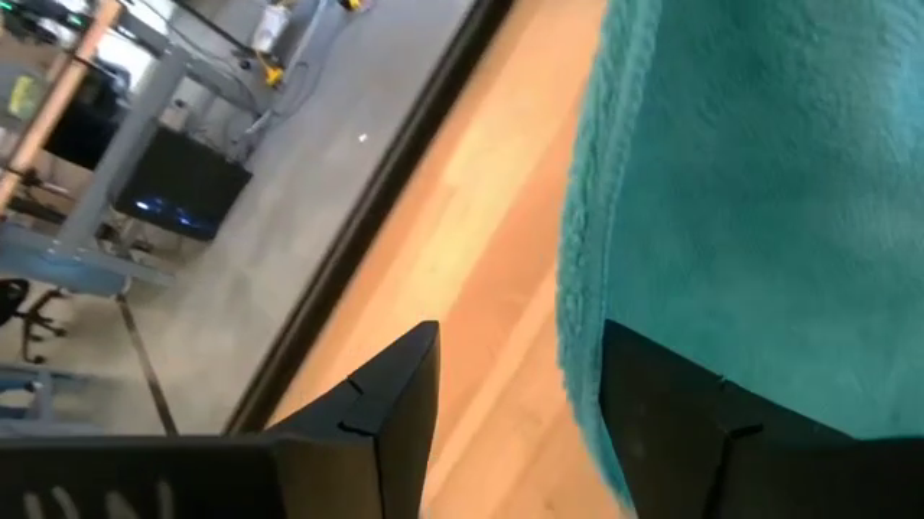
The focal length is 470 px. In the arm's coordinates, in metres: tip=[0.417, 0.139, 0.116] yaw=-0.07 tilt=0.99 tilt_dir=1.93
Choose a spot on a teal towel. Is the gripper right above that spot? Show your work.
Teal towel: at (742, 231)
Where the gripper would land: (645, 424)
Error right in the picture ≈ 0.055 m
Error up in the picture ≈ 0.042 m
Picture right, in the arm's axes = (cos(yaw), sin(yaw)) = (cos(-0.07), sin(-0.07)) = (0.998, -0.070)
Picture up, in the arm's axes = (-sin(yaw), cos(yaw)) = (0.070, 0.998)
Move = error right · picture right + error up · picture up = 0.055 · (0.998, -0.070) + 0.042 · (0.070, 0.998) = (0.058, 0.038) m
New position = tip + move = (0.417, 0.139) + (0.058, 0.038) = (0.475, 0.177) m
Distance to move = √(0.058² + 0.038²) = 0.069 m
Lined up (within 0.02 m)? 0.069 ≥ 0.02, so no
